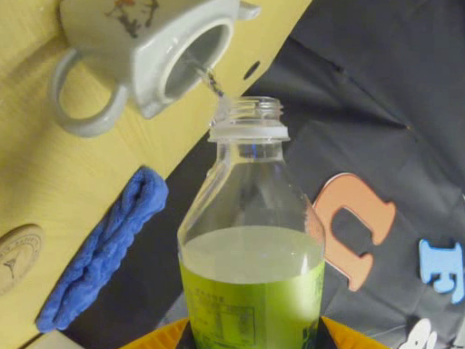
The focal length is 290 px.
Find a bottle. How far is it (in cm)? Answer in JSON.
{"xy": [249, 230], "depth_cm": 9.9}
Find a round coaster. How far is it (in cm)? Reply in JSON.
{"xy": [19, 255], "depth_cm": 18.9}
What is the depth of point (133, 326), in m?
0.501
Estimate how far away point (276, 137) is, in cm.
10.9
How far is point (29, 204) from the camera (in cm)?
18.4
